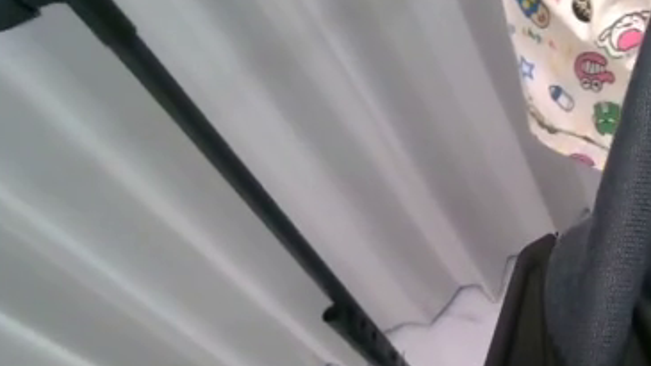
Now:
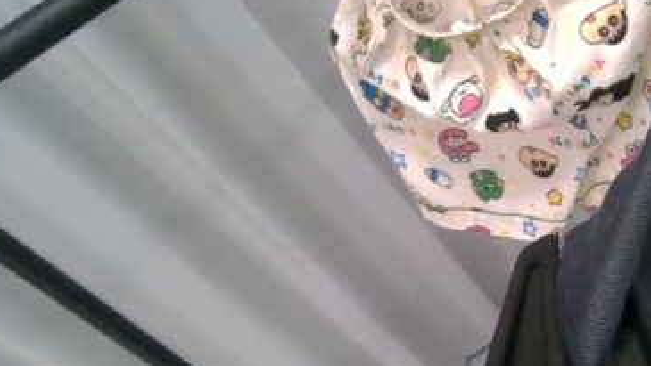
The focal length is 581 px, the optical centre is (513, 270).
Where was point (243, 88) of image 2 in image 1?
out of view
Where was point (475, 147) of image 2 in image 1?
[610, 78]
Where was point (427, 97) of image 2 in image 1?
[587, 18]
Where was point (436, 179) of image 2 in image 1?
[557, 98]
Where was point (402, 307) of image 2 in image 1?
[462, 195]
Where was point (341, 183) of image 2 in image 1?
[438, 57]
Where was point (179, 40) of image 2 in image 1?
out of view
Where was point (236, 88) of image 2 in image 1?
out of view
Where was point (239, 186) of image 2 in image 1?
[339, 37]
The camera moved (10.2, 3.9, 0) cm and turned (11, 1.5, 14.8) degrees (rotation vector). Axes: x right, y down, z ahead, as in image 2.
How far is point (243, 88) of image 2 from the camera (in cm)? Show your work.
Same point in image 1: out of view, so can't triangulate
Depth by eye ≈ 105.6 cm
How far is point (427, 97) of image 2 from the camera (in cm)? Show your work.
Same point in image 1: (587, 18)
Lens distortion: small
Corrected for the turn = (587, 18) rotated by (-11, -1.5, -14.8) degrees = (519, 133)
Shift in x = 519 − 427 = 92 px
Pixels from centre = 519 − 513 = 6 px
Depth = (focal length × move right − pixels from centre × move ahead) / shift = (581 × 10.2 − 6 × 0) / 92 = (5926.2 − 0) / 92 = 5926.2 / 92 = 64.4 cm
